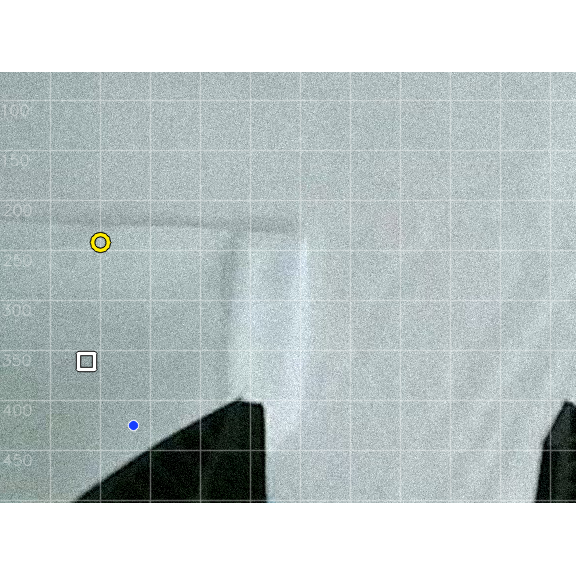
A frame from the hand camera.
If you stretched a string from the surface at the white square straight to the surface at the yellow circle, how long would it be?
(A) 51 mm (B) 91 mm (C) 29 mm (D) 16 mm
C
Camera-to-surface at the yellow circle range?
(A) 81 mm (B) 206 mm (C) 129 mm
B
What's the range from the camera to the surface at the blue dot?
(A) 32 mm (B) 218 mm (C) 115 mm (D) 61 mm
B
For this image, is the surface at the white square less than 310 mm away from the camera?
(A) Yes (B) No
A
